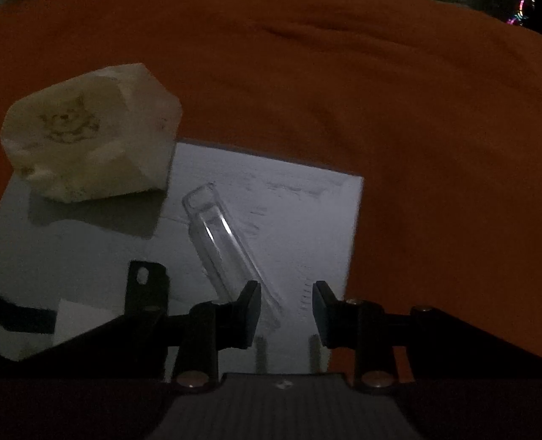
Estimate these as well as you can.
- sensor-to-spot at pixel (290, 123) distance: 29.6 cm
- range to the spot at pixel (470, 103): 29.4 cm
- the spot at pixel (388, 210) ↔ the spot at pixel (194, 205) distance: 15.9 cm
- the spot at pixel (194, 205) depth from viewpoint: 23.5 cm
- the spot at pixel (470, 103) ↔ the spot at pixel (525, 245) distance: 17.3 cm
